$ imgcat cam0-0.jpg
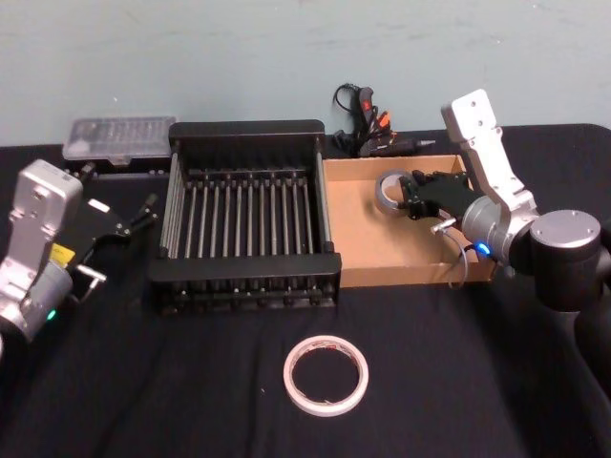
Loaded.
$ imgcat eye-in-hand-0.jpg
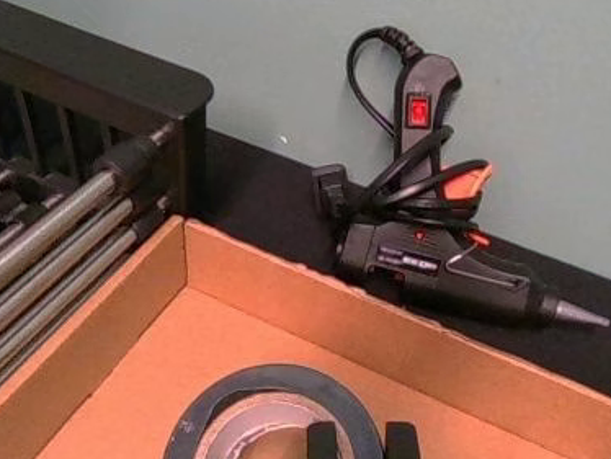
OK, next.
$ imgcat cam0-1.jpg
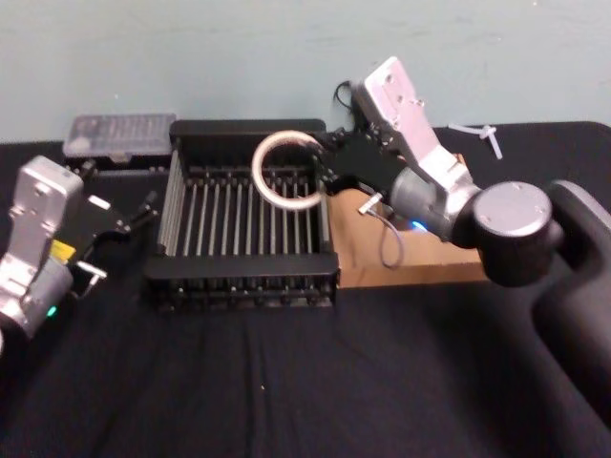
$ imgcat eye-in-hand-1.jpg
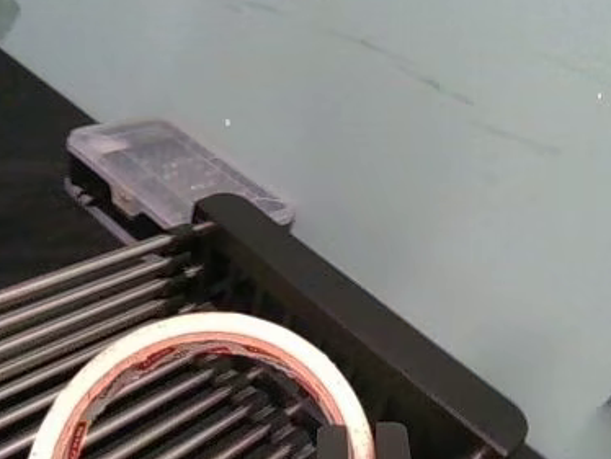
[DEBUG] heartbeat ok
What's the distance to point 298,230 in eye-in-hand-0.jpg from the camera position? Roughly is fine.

33 cm.

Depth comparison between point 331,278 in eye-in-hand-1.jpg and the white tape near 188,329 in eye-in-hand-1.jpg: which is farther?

Point 331,278 in eye-in-hand-1.jpg.

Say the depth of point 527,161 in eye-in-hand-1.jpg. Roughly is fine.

34 cm.

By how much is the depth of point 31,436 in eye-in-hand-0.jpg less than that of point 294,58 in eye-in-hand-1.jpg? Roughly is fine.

21 cm.

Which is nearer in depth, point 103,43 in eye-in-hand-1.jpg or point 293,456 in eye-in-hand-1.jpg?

Point 293,456 in eye-in-hand-1.jpg.

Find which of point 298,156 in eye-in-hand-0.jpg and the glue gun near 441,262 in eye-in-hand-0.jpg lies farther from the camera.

Point 298,156 in eye-in-hand-0.jpg.

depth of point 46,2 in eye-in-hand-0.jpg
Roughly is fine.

39 cm.

